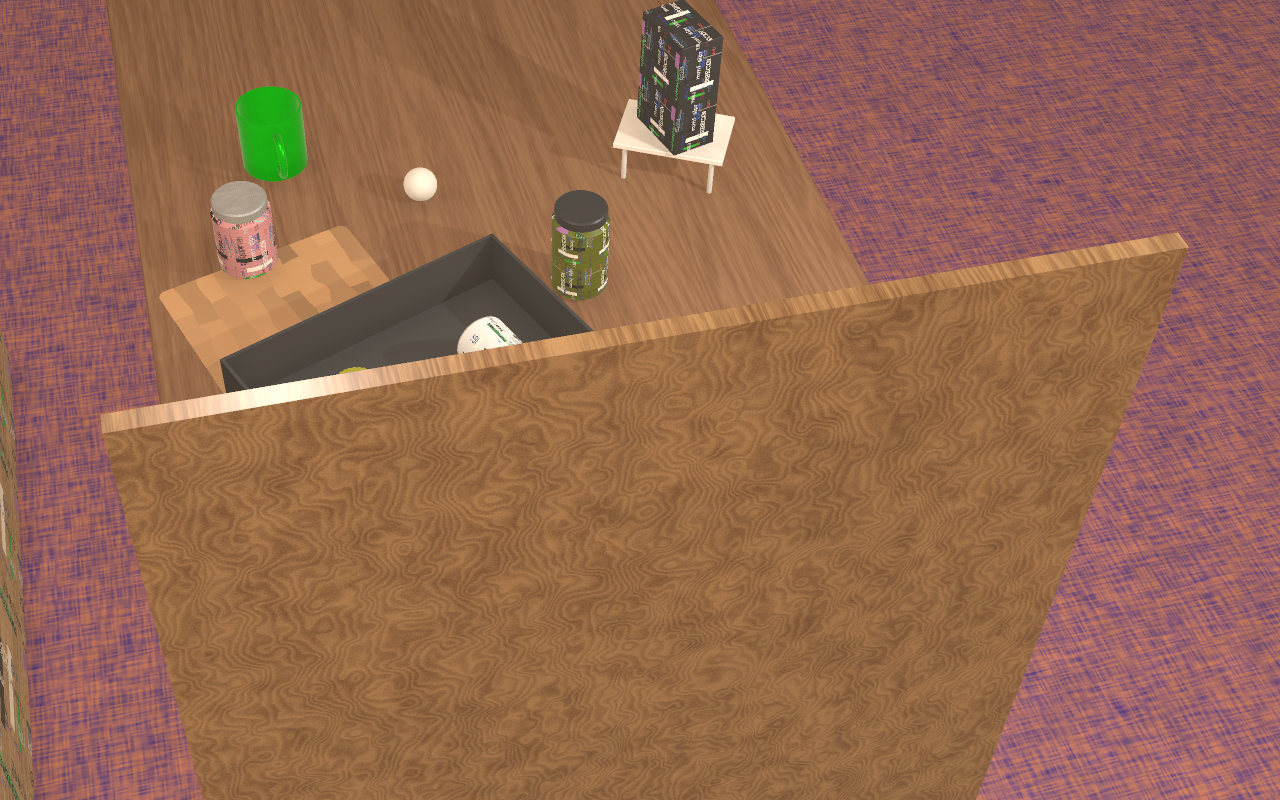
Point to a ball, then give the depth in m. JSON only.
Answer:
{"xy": [420, 184], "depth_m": 2.232}

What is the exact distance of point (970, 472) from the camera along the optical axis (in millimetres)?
1637

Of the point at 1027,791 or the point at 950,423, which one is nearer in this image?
the point at 950,423

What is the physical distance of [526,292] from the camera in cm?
210.0

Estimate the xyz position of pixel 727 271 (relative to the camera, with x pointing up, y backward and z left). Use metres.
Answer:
(0.167, -2.201, -0.114)

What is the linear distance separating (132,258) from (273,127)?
4.485 feet

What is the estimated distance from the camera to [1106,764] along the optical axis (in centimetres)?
276.1

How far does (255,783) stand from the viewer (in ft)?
5.51

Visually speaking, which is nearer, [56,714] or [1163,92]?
[56,714]

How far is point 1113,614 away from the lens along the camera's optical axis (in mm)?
2968

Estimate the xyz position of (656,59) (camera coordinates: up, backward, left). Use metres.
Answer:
(0.443, -2.200, -0.021)

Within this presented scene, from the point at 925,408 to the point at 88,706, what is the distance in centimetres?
173.5

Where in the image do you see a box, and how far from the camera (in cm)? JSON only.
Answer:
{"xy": [679, 76], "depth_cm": 216.3}

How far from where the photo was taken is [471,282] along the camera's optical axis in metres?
2.14

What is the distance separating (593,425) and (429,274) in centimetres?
71.2

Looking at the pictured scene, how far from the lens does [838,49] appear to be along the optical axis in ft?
13.37

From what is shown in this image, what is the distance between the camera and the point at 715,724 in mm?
1851

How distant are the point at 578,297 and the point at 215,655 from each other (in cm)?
78.4

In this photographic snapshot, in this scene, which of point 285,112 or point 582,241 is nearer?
point 582,241
